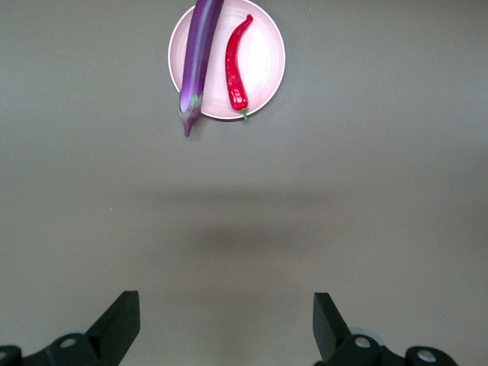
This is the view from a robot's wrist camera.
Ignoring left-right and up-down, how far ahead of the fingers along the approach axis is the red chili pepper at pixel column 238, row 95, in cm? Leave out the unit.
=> 35.9
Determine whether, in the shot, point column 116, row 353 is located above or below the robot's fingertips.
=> below
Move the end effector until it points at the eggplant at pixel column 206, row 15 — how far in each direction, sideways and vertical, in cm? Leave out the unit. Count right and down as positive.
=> (-5.3, -30.4)
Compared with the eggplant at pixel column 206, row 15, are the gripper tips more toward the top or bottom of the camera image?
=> bottom
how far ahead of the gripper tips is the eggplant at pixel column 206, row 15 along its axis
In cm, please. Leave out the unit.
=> 32.5
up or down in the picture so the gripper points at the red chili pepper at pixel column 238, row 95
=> up
